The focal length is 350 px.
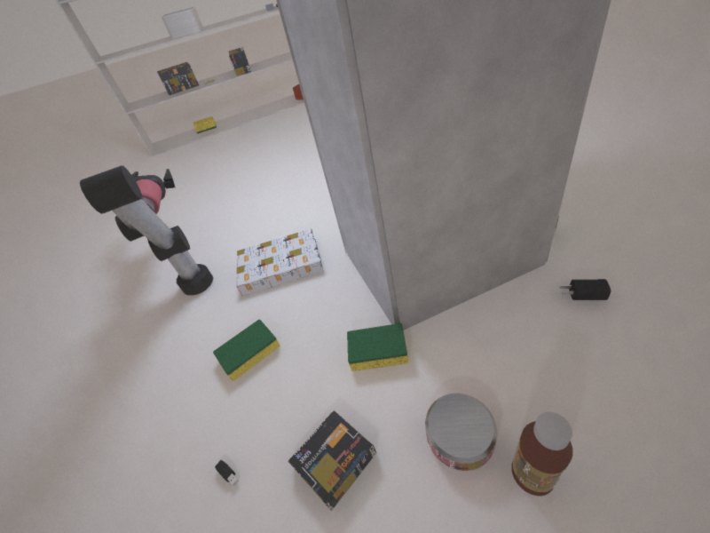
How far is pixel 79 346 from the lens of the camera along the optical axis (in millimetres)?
712

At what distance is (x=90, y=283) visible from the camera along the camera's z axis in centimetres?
86.5

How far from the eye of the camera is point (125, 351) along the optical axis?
2.227ft

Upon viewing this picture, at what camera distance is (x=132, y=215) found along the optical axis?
1.831ft

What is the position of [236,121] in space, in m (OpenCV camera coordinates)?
(-0.517, -0.633, 1.544)

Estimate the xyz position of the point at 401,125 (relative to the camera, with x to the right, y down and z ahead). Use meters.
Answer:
(0.049, -0.148, 0.373)

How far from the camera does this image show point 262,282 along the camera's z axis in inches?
28.30

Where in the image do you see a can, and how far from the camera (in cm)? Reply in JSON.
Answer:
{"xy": [461, 432], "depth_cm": 42.8}

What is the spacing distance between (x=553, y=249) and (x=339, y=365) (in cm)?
45.0

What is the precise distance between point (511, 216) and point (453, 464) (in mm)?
346

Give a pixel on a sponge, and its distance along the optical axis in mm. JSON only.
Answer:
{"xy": [246, 349], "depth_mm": 593}

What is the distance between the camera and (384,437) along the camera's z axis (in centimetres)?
47.4

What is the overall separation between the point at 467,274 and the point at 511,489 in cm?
29.2

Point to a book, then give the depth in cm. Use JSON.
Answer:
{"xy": [277, 262], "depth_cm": 74.0}

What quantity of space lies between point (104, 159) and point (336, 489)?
5.553ft

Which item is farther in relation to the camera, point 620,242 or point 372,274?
point 620,242

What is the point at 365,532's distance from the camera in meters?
0.40

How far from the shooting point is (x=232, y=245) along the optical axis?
869mm

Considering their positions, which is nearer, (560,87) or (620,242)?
(560,87)

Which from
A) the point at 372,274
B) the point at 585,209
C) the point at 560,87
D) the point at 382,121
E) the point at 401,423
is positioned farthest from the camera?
the point at 585,209

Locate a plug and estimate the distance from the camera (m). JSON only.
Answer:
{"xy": [226, 473], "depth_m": 0.468}
